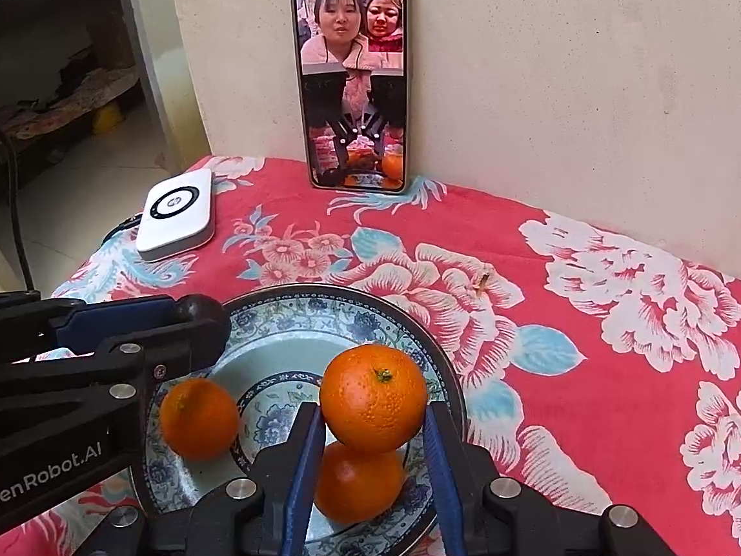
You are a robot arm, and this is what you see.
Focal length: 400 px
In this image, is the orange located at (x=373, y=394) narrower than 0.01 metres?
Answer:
No
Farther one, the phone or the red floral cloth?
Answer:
The phone is the more distant one.
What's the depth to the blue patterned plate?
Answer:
I'd say 0.199 metres.
